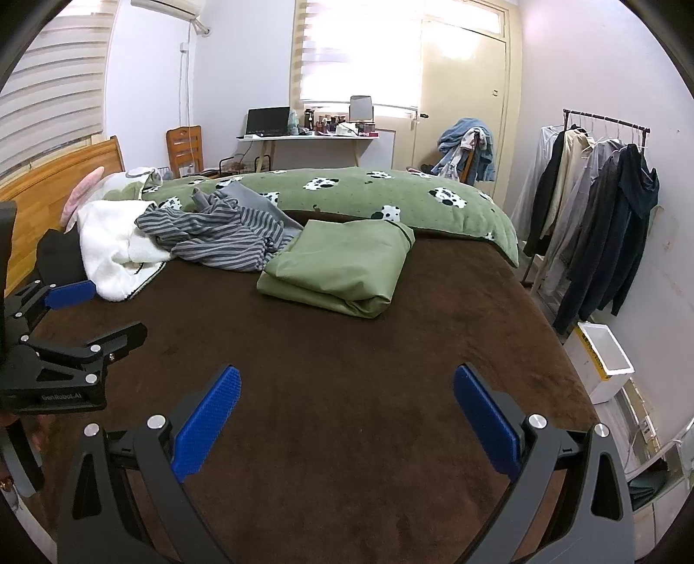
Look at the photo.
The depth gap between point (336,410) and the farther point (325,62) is 120 cm.
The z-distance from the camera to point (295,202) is 77 cm.
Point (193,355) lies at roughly 39 cm from the camera.
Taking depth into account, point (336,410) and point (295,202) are 62 cm apart.
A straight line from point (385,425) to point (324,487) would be 12 cm long.
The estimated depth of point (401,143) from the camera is 193 cm.
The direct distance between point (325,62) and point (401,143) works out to 94 cm.
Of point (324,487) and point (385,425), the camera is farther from point (385,425).
